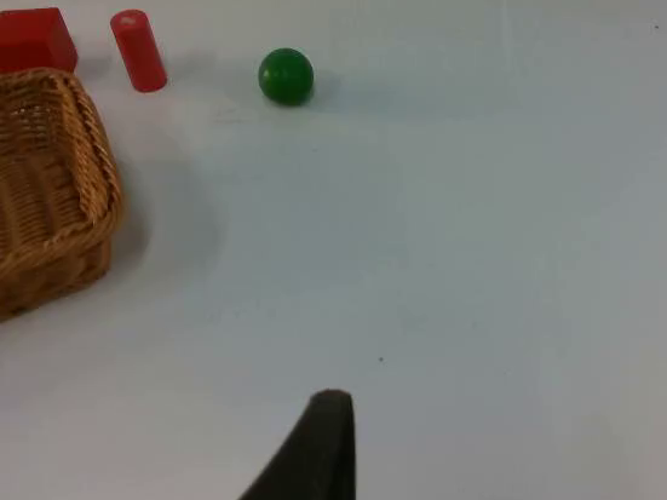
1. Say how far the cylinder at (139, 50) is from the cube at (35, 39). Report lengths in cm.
roughly 7.6 cm
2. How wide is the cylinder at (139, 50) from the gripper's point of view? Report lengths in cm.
roughly 2.9 cm
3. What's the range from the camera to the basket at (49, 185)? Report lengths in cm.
The depth is 51.4 cm.
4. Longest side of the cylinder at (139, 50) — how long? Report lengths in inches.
I'd say 2.6 in.
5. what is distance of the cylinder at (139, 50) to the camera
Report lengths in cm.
59.0 cm.
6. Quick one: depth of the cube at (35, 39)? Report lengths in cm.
57.4 cm from the camera.
